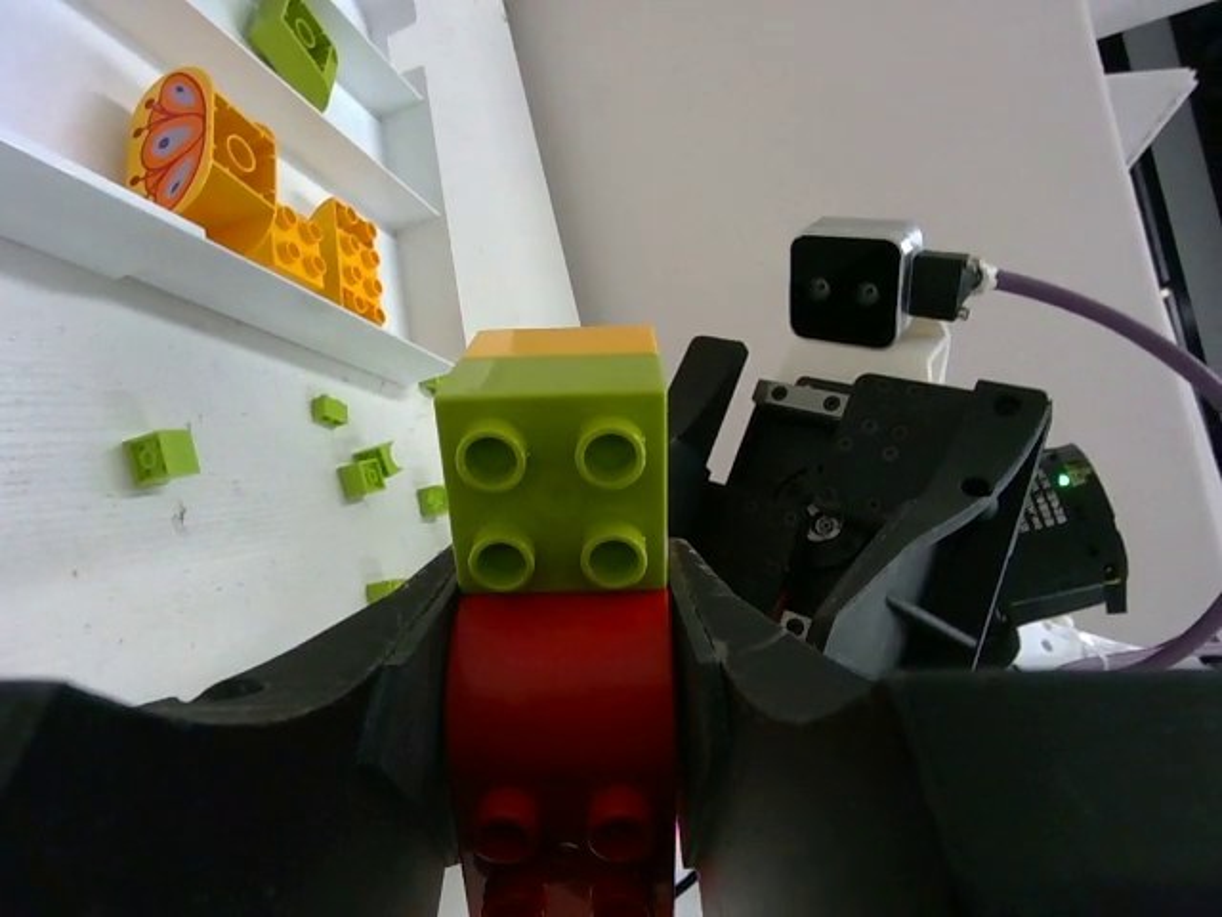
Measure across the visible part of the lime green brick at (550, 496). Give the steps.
Actual size ~ 3.6 cm
Edge pixels: (550, 358), (550, 591)
Size in pixels = 591 - 358 = 233 px
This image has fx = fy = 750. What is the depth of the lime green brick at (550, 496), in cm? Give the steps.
Depth = focal length * actual size / size in pixels = 750 * 3.6 / 233 = 11.6 cm
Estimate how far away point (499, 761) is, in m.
0.104
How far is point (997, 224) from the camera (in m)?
0.706
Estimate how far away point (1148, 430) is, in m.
0.679
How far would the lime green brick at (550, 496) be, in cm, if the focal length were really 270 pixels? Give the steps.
Depth = focal length * actual size / size in pixels = 270 * 3.6 / 233 = 4.2 cm
